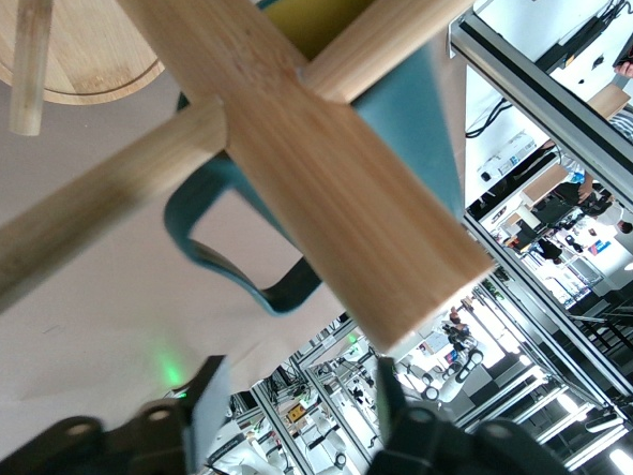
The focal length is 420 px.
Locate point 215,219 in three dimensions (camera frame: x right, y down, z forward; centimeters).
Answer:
(-13.8, -2.5, 57.6)

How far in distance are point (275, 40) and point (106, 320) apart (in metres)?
0.602

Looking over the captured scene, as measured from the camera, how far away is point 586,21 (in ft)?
2.862

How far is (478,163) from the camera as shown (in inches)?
48.65

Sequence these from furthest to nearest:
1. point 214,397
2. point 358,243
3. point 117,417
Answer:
point 117,417 > point 214,397 > point 358,243

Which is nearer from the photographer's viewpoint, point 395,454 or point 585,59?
point 395,454

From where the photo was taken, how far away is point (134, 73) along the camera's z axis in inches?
12.61

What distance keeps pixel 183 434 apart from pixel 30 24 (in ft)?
0.551

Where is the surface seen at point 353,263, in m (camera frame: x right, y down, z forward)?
(0.008, 0.005, 0.087)

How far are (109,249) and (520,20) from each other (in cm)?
71.9

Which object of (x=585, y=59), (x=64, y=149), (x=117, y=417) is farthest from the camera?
(x=585, y=59)

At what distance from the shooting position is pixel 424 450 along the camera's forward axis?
0.096m

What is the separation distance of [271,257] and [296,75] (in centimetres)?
71.6

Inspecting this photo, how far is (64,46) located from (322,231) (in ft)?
0.914

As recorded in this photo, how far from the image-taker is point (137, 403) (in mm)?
1014

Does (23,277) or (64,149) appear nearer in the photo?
(23,277)

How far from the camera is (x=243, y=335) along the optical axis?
3.682 feet

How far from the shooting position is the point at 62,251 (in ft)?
0.352

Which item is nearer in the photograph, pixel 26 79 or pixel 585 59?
pixel 26 79

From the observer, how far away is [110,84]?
0.315 metres

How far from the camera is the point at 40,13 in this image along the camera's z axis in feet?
0.546

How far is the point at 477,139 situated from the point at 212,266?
3.372 ft

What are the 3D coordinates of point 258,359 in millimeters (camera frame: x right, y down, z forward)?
(-207, 438, 1497)
